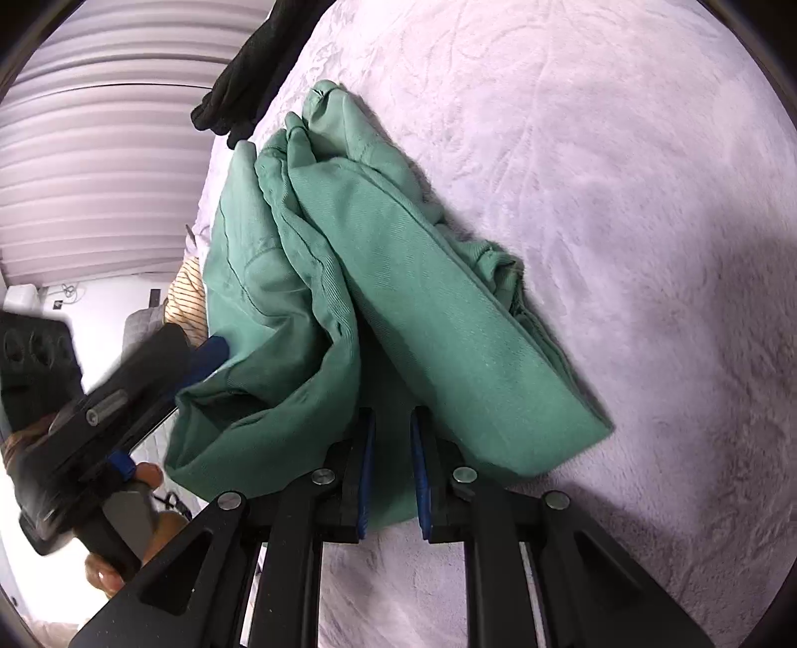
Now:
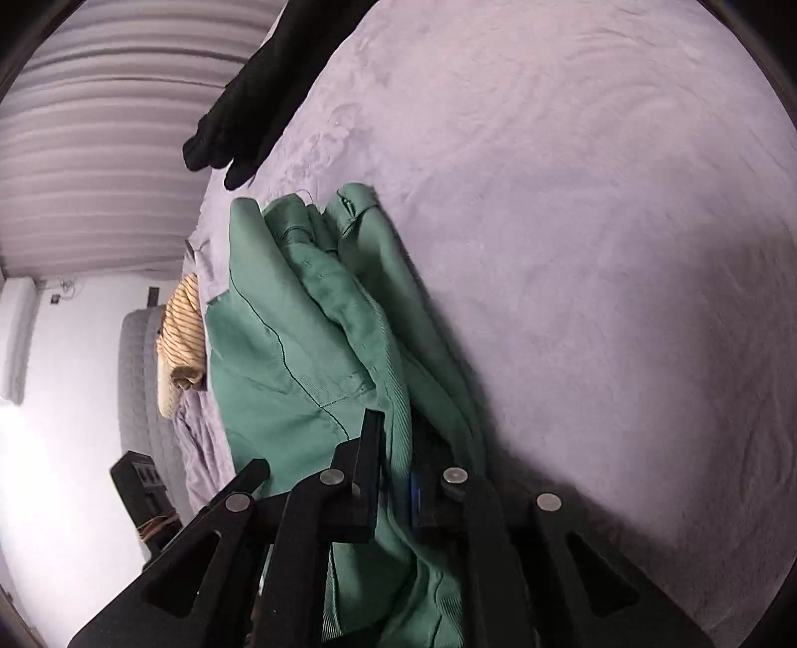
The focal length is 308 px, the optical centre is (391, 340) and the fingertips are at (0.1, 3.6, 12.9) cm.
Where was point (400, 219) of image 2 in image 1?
[361, 88]
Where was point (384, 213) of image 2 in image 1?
[348, 91]
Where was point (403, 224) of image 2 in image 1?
[362, 91]
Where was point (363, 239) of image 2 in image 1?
[329, 113]
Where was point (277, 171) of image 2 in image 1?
[274, 111]
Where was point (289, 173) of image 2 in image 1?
[284, 106]
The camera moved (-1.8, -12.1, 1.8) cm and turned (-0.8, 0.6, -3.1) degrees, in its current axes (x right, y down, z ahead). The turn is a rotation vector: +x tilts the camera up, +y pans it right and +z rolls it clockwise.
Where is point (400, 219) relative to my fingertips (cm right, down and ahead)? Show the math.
In image 1: (361, 88)
Lens distortion: too large to triangulate
Depth ≈ 12.0 cm
Right of the camera ≈ 0.4 cm
Down from the camera ≈ -5.0 cm
Offset = (right, down, depth) − fingertips = (0.4, -5.0, 12.0) − (0.1, 3.6, 12.9) = (0.3, -8.6, -0.9) cm
Between the fingers? no
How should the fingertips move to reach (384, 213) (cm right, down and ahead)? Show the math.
In image 1: (348, 91)
Lens distortion: too large to triangulate
Depth ≈ 12.9 cm
Right of the camera ≈ -0.3 cm
Down from the camera ≈ -5.7 cm
Offset = (right, down, depth) − fingertips = (-0.3, -5.7, 12.9) − (0.1, 3.6, 12.9) = (-0.4, -9.3, 0.0) cm
Between the fingers? no
